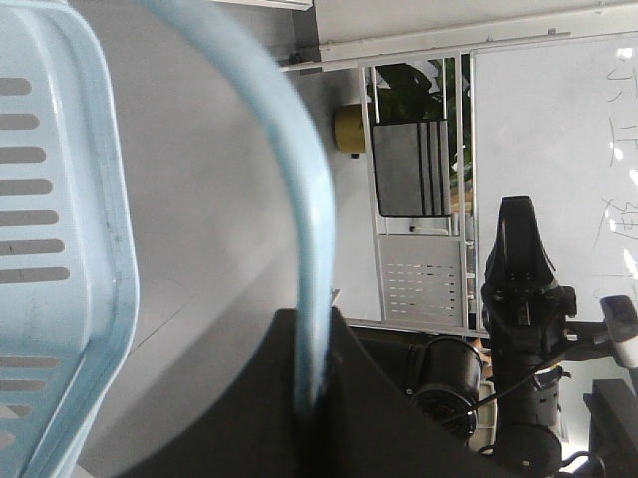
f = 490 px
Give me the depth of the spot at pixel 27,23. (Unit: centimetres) 22.9cm
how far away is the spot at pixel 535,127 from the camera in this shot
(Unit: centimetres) 178.2cm
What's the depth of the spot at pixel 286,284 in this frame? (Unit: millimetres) 2133mm
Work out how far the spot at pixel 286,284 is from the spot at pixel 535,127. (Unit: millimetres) 1157mm
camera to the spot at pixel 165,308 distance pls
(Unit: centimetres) 141.8cm
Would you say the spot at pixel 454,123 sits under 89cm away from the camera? no
